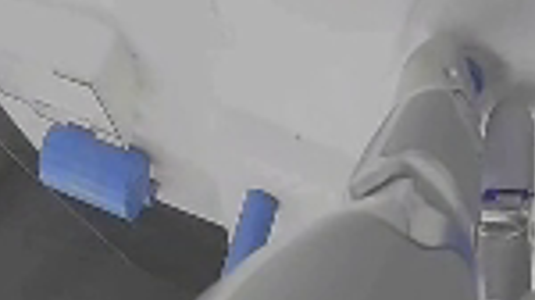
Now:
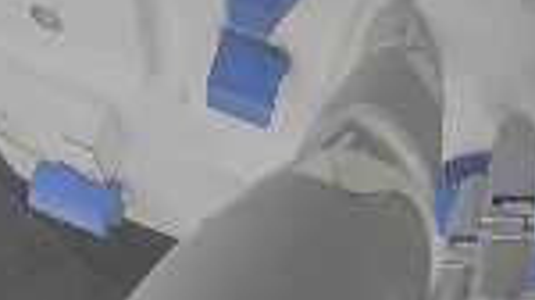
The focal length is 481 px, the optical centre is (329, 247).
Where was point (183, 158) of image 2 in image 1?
[221, 105]
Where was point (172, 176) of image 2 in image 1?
[209, 136]
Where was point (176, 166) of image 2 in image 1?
[213, 119]
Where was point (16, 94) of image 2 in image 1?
[1, 21]
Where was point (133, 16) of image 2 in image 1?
out of view
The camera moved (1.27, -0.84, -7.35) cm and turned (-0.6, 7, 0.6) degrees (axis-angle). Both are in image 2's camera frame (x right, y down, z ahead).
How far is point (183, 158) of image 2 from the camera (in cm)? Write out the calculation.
Match in image 1: (221, 105)
Lens distortion: too large to triangulate
Depth ≈ 25.4 cm
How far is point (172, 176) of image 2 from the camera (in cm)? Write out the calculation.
Match in image 1: (209, 136)
Lens distortion: too large to triangulate
Depth ≈ 27.9 cm
